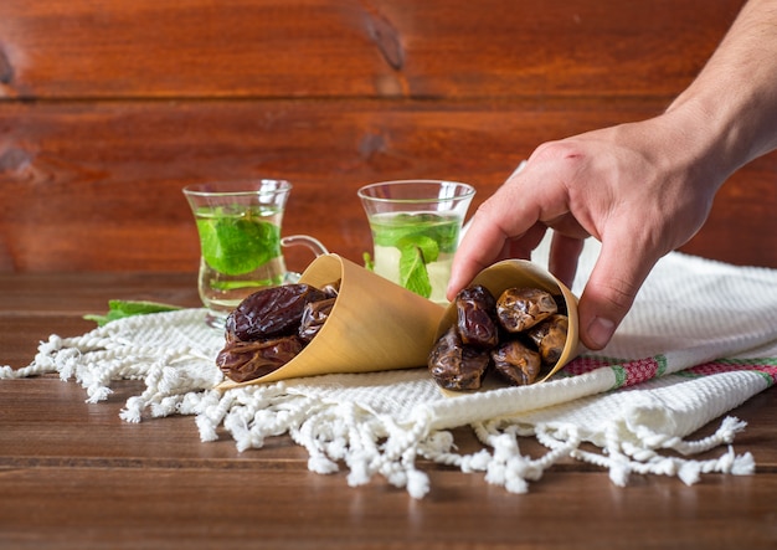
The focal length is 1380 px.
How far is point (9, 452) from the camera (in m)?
0.64
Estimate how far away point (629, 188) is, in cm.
70.0
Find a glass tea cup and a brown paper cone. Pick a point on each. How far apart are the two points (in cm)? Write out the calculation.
Glass tea cup: pixel (242, 238), depth ≈ 81.0 cm
Brown paper cone: pixel (361, 327), depth ≈ 70.0 cm
Gap in the image plane ≈ 8.6 cm
Depth gap = 81.0 − 70.0 = 11.0 cm
Straight-line distance = √(gap in the image plane² + depth gap²) = √(8.6² + 11.0²) = 14.0 cm
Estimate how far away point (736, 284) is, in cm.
91.4
